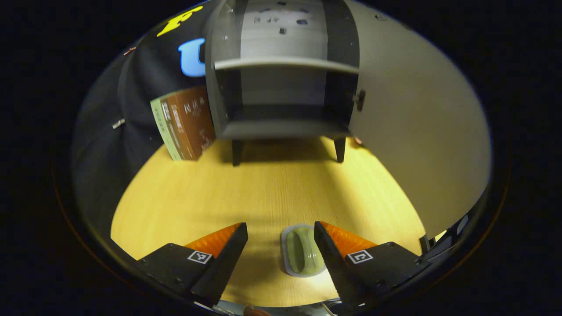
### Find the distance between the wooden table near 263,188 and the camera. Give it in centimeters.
33.2 centimeters

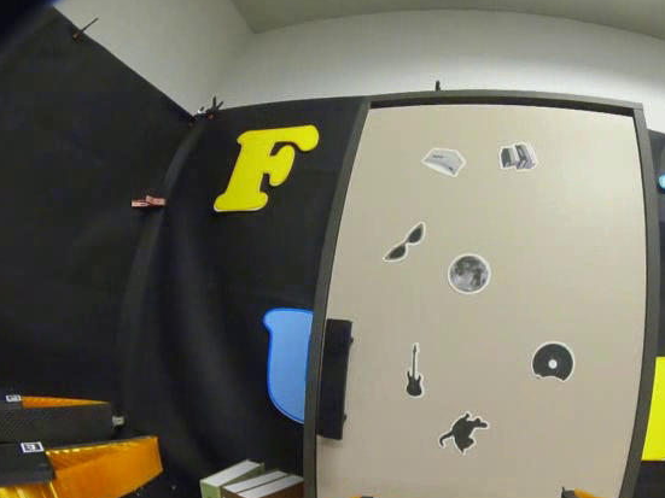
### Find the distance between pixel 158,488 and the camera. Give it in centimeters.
91.5 centimeters

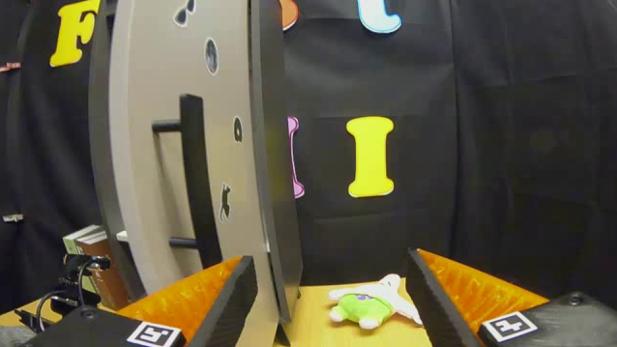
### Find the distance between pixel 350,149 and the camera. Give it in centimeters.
94.1 centimeters

